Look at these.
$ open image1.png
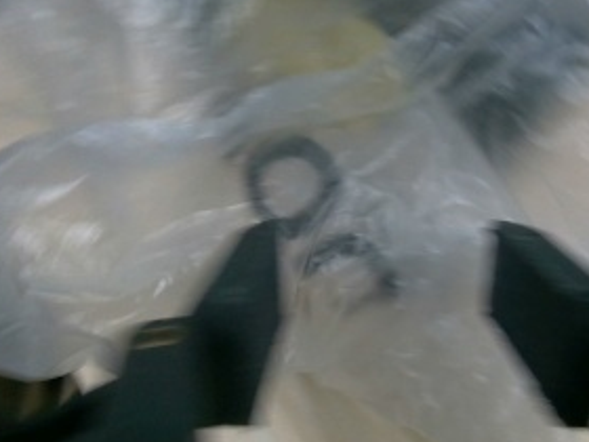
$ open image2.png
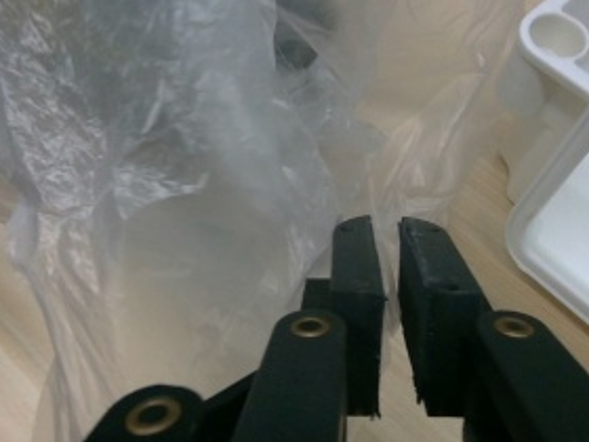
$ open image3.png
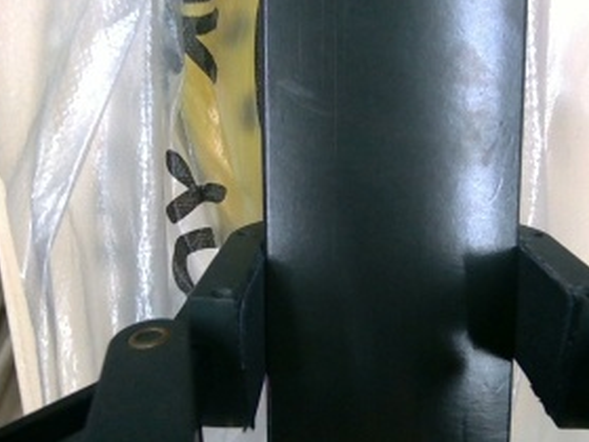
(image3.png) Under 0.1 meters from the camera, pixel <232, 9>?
No.
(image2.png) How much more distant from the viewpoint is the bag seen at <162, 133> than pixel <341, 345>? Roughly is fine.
0.12 meters.
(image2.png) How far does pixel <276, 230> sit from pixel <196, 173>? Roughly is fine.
0.04 meters.
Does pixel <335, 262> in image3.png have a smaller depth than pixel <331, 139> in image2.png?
Yes.
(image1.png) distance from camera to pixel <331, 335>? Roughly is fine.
0.16 meters.
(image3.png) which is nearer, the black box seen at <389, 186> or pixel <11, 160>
The black box seen at <389, 186>.
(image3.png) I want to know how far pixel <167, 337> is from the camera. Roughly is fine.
0.07 meters.
